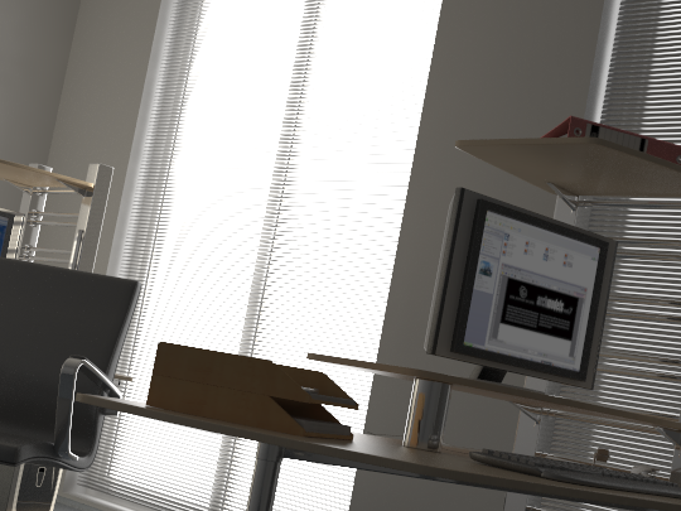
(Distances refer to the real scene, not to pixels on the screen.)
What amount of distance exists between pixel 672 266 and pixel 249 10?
2825 mm

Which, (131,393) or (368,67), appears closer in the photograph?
(368,67)

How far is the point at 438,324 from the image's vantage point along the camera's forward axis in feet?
7.98

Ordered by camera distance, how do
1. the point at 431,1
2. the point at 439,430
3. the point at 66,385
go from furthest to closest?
the point at 431,1 → the point at 66,385 → the point at 439,430

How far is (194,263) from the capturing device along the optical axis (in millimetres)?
5652

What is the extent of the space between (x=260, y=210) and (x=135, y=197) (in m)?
0.98

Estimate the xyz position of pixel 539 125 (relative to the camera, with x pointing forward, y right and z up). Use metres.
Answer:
(4.26, 0.76, 0.49)

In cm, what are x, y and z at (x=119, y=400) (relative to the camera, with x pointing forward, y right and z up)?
(199, -39, -26)

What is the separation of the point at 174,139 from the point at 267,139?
0.76 meters

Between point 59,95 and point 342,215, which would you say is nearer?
point 342,215

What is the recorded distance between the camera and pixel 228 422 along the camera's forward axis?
191 cm

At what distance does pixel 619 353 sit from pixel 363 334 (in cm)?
211

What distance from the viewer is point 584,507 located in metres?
3.84

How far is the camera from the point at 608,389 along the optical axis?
3879 millimetres

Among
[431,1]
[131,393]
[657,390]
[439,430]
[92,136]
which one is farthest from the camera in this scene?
[92,136]

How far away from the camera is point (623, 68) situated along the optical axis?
13.6 feet

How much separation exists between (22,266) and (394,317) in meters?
1.57

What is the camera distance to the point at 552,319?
261cm

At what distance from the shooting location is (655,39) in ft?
13.4

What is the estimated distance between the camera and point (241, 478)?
5224 mm

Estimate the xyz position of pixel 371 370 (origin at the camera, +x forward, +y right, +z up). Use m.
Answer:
(2.34, 0.06, -0.24)

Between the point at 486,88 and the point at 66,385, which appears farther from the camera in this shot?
the point at 486,88

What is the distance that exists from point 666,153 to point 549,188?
0.42 metres
